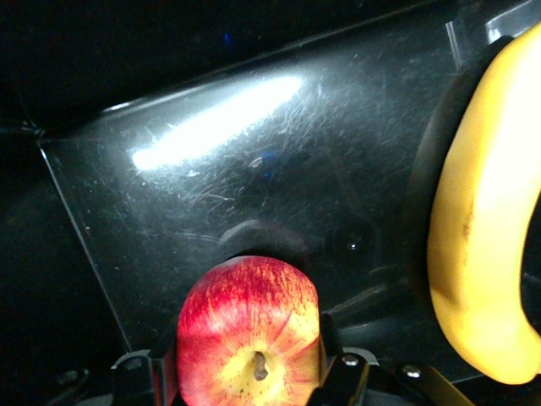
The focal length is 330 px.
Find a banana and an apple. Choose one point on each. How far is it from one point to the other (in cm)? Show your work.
Banana: at (489, 186), depth ≈ 14.4 cm
Apple: at (248, 330), depth ≈ 12.7 cm
Offset across the image ≈ 12.0 cm
Depth offset = 14.4 − 12.7 = 1.7 cm
Straight-line distance = √(offset across the image² + depth offset²) = √(12.0² + 1.7²) = 12.1 cm
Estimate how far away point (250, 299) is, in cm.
13.1
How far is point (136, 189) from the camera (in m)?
0.182
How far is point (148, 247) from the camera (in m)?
0.189
